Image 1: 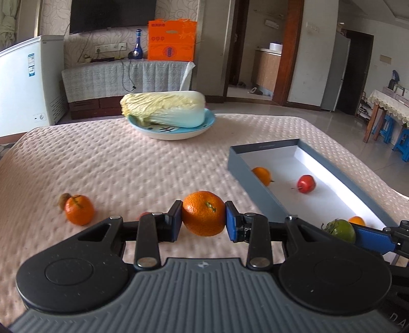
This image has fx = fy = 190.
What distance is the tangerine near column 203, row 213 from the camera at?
0.4 feet
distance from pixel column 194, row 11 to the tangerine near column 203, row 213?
7.2 feet
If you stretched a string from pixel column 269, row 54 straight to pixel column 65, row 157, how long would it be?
11.0 feet
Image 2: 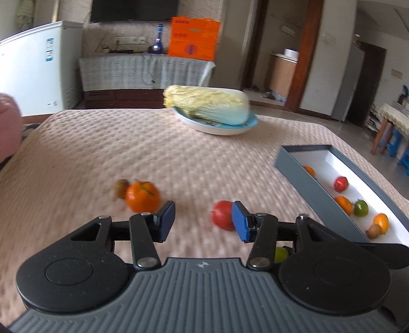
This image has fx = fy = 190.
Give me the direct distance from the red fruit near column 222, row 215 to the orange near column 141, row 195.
0.3 feet
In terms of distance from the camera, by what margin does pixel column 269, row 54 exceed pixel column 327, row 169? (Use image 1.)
8.1 feet
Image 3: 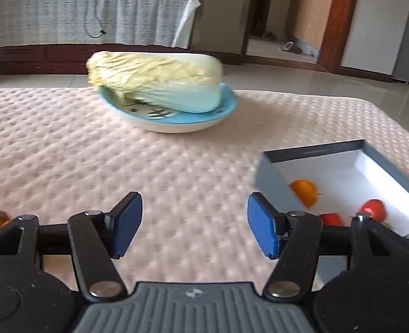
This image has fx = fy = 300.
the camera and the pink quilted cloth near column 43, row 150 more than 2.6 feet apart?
no
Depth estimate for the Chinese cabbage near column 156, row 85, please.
1.3 feet
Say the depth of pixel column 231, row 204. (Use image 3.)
1.0 feet
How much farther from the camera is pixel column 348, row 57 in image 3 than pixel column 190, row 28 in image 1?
3.8 feet
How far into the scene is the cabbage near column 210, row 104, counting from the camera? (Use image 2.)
1.3 feet
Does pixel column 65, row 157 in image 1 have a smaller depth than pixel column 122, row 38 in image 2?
yes
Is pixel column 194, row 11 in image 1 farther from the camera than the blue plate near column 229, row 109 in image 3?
yes
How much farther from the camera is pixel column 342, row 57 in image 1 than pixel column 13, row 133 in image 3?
6.5 feet
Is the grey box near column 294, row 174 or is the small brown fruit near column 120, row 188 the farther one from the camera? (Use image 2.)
the grey box
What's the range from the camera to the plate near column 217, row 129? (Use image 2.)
1.2 feet
